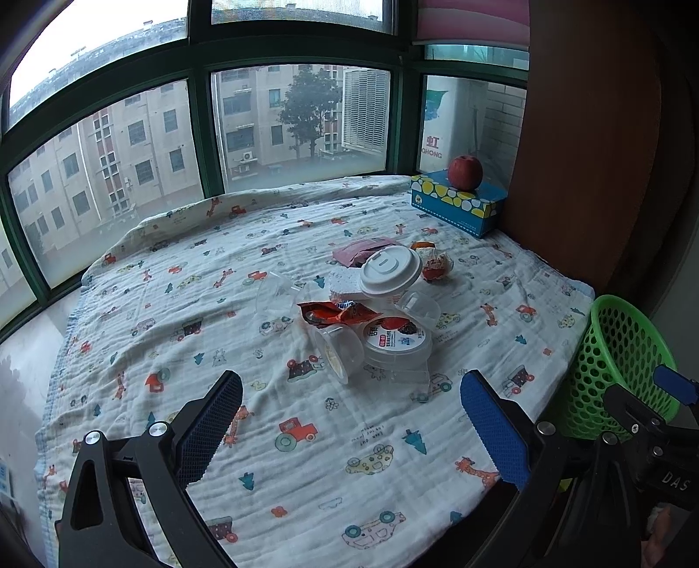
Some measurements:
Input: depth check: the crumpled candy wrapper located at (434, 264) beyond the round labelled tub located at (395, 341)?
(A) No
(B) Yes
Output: B
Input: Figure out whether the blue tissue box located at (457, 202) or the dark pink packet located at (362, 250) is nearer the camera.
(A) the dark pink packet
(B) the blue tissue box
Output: A
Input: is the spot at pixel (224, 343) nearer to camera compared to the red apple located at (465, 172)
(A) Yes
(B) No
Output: A
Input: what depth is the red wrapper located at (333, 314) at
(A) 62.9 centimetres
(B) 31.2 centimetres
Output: B
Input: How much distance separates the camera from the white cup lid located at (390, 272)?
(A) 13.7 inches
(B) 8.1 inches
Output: A
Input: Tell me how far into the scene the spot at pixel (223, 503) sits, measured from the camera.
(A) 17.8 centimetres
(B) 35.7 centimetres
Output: A
